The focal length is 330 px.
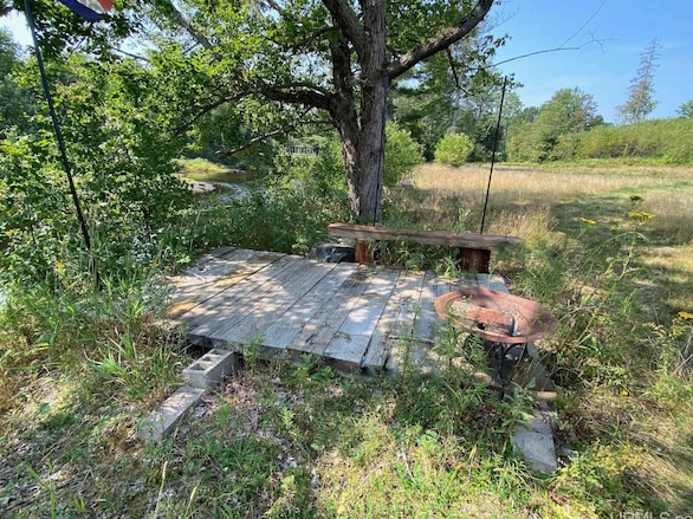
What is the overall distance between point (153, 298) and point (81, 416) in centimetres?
82

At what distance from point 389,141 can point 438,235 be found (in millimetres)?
6058

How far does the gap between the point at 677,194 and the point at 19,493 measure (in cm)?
1664

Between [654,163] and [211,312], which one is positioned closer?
[211,312]

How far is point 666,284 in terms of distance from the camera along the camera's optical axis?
14.4 feet

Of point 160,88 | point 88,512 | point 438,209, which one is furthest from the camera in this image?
point 438,209

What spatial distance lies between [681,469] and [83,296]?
144 inches

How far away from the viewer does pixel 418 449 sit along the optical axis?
5.50 ft

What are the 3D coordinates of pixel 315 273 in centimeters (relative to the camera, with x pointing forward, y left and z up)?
(365, 35, -15)

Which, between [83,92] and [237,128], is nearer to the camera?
[83,92]

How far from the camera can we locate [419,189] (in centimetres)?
1031

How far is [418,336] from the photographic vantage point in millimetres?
2491

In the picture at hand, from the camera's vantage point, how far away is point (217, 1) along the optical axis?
13.4ft

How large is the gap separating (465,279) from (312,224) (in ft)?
7.57

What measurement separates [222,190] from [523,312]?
13.8 m

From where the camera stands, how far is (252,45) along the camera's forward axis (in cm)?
383

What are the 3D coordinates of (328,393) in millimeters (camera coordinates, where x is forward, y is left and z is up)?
(2106, 120, -846)

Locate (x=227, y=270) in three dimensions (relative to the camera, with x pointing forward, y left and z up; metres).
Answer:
(3.64, 1.33, -0.12)

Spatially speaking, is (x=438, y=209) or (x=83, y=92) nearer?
(x=83, y=92)

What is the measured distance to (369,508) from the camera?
1424mm

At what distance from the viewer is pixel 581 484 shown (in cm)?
157

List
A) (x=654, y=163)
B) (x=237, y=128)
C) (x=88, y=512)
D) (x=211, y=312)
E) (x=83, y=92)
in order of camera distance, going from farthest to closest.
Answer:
(x=654, y=163)
(x=237, y=128)
(x=83, y=92)
(x=211, y=312)
(x=88, y=512)

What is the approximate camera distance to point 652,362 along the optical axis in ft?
7.90
